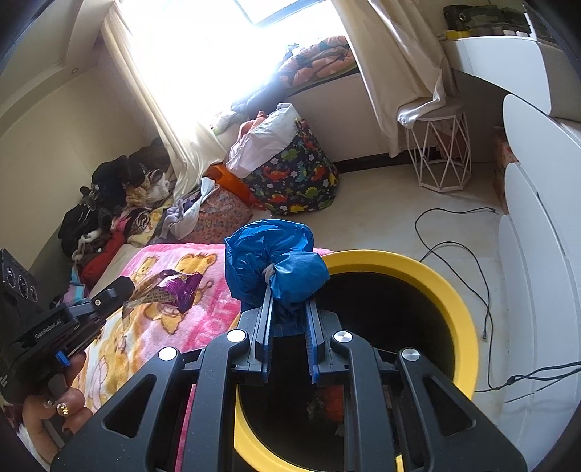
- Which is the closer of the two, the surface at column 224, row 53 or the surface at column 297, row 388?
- The surface at column 297, row 388.
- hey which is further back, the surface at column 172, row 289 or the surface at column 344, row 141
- The surface at column 344, row 141.
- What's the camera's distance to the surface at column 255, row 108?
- 4.2 feet.
